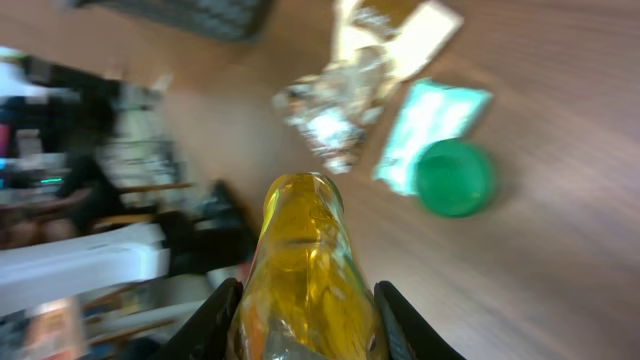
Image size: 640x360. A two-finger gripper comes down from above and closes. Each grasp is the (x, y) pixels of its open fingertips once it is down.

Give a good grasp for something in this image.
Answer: [[447, 226], [469, 131]]

